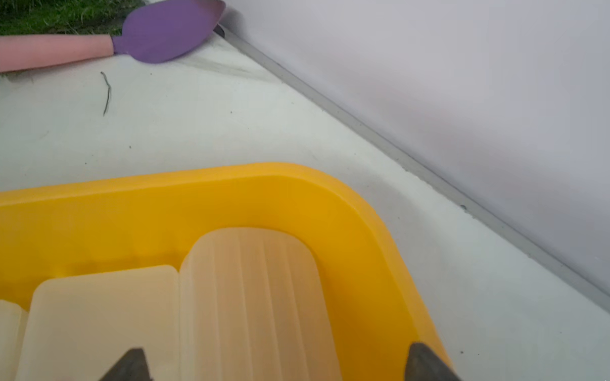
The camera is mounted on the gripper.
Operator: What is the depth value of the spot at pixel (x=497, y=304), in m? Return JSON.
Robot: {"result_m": 0.229}
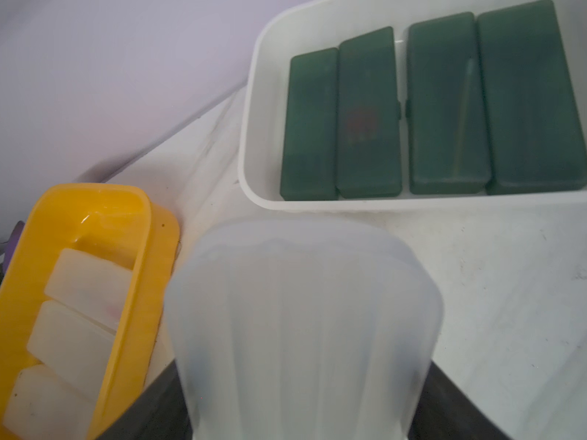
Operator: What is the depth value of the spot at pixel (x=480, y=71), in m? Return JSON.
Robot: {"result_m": 0.256}
